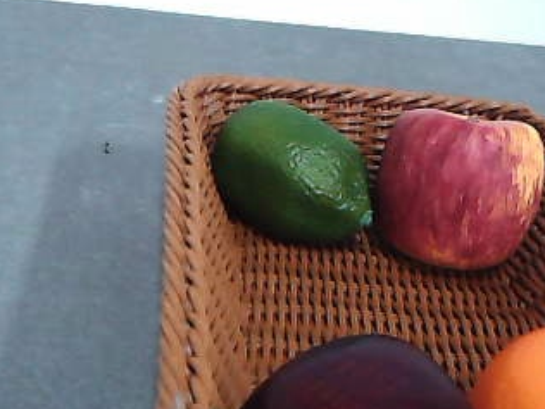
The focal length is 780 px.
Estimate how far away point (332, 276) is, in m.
0.36
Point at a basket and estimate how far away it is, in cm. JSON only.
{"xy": [250, 299], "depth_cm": 33.7}
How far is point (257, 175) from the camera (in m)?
0.36
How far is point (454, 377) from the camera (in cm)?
30.8
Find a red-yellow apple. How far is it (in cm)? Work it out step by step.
Pixel: (461, 178)
Edges: (377, 179), (538, 202)
Size in pixels = sqrt((538 - 377)^2 + (202 - 179)^2) = 163 px
Actual size ≈ 6.8 cm
Depth = focal length * actual size / size in pixels = 780 * 6.8 / 163 = 32.5 cm
